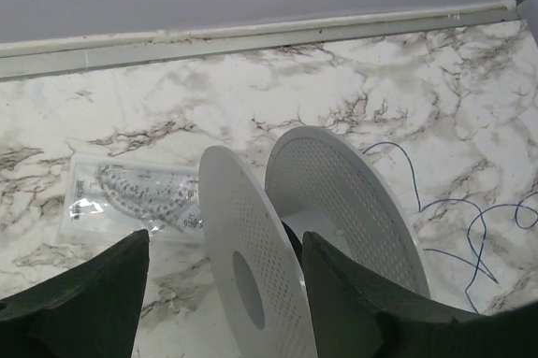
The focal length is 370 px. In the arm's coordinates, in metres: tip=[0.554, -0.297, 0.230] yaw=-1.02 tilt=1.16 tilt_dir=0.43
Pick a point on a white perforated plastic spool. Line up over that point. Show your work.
White perforated plastic spool: pixel (255, 270)
Spot straight below the gripper: (177, 271)
Error right in the picture: about 0.033 m
Error up in the picture: about -0.007 m
Picture right, in the arm's axes = (cos(yaw), sin(yaw)) = (cos(-1.02), sin(-1.02)) = (0.523, -0.852)
Picture up, in the arm's axes = (-sin(yaw), cos(yaw)) = (0.852, 0.523)
Move = error right * picture right + error up * picture up = 0.033 * (0.523, -0.852) + (-0.007) * (0.852, 0.523) = (0.011, -0.032) m
Target = tip + move = (0.554, -0.297) + (0.011, -0.032) = (0.565, -0.329) m
Distance to move = sqrt(0.011^2 + (-0.032)^2) = 0.034 m
Lined up already (within 0.02 m)? 0.034 >= 0.02, so no
